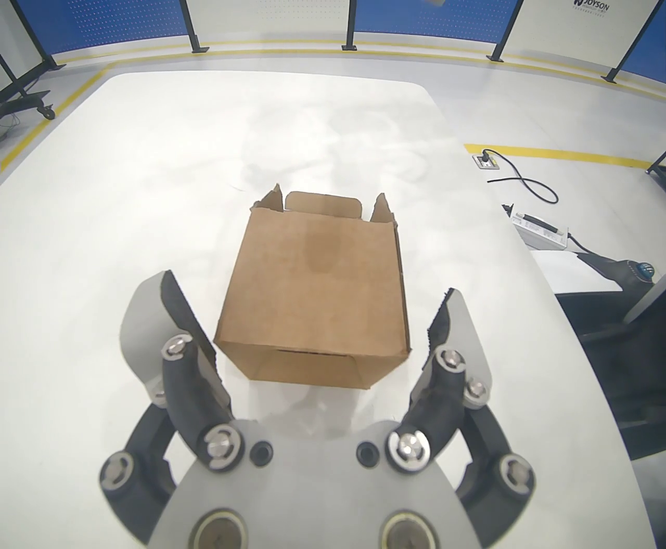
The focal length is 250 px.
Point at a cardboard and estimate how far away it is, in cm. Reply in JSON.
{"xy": [315, 309], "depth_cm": 11.0}
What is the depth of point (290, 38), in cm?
218.5
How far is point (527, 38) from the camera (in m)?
2.32
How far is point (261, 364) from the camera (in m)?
0.13
